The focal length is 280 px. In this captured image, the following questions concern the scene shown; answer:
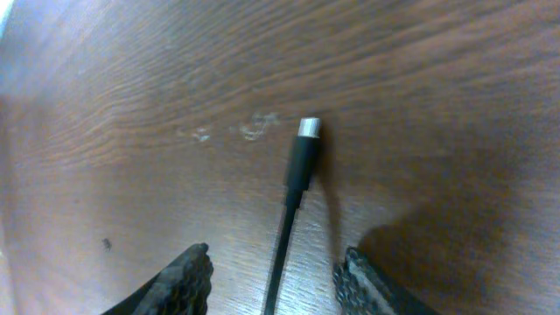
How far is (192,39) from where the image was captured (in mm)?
149

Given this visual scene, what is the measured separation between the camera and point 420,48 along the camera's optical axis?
0.081 metres

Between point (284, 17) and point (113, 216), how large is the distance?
219mm

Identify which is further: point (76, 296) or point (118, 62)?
point (76, 296)

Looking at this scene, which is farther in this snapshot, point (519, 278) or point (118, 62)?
point (118, 62)

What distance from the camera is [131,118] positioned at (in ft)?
0.663

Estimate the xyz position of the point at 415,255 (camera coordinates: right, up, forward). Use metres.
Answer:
(0.042, -0.030, 0.086)

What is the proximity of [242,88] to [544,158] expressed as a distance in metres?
0.105

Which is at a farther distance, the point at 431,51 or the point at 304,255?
the point at 304,255

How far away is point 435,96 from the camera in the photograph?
79 millimetres

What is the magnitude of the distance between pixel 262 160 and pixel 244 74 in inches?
1.54

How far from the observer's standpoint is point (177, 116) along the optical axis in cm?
16.4

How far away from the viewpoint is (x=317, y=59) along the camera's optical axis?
0.102m

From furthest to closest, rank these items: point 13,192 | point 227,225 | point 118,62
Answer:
point 13,192, point 118,62, point 227,225

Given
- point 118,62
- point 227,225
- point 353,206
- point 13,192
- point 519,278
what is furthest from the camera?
point 13,192

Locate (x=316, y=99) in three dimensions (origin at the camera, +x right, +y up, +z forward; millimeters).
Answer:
(14, 21, 104)

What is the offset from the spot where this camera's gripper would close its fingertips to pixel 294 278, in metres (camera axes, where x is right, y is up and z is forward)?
(0.007, -0.016, 0.023)

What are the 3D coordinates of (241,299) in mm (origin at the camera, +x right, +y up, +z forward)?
(-18, -71, 141)

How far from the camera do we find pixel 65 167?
0.319m

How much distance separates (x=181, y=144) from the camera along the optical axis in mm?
163

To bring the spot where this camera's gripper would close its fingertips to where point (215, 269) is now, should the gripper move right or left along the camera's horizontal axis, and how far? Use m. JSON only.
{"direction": "left", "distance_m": 0.033}

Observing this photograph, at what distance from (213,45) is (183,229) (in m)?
0.106

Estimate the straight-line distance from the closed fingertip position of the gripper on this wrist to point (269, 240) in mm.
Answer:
31

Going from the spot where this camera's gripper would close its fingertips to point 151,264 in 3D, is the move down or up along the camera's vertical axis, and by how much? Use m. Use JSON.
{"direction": "down", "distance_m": 0.042}

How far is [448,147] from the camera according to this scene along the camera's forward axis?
3.08 inches

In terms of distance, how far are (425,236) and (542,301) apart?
2.8cm

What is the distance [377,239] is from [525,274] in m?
0.037
